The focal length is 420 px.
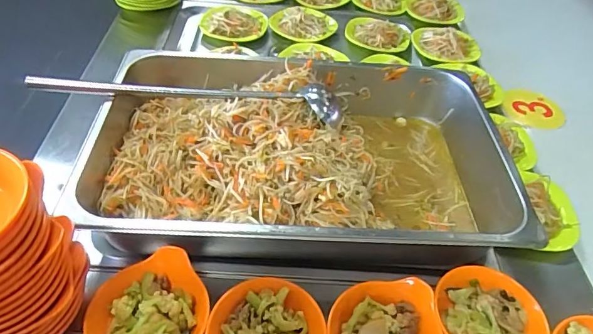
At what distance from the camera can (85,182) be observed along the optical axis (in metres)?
0.510

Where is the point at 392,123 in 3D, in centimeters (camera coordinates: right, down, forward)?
(15.8, -7.1, 69.6)

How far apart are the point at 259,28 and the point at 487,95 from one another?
1.437ft

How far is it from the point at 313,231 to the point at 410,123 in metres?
0.338

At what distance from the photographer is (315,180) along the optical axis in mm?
499

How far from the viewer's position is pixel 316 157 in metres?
0.519

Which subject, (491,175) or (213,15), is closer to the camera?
(491,175)

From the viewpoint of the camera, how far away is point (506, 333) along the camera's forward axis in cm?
43.2

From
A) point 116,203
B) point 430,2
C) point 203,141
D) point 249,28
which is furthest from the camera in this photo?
point 430,2

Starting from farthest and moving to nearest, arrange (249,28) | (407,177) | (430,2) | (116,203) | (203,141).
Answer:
(430,2)
(249,28)
(407,177)
(203,141)
(116,203)

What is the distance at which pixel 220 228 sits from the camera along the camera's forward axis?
0.434 meters

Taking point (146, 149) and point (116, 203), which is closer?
point (116, 203)

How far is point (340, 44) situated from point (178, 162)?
1.601 feet

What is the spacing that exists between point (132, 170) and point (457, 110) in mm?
484

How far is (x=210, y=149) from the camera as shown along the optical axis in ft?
1.729

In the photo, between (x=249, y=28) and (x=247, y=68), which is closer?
(x=247, y=68)

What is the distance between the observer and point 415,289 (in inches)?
17.99

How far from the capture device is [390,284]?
0.462m

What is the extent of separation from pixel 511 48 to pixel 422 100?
3.284ft

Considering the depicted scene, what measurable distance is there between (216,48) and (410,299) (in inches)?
22.12

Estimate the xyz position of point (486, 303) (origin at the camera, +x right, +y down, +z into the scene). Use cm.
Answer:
(20.5, 14.8, 46.0)

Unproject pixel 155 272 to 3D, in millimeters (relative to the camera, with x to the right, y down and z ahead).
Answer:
(-152, 114, 458)

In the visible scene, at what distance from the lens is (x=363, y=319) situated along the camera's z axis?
44.2cm
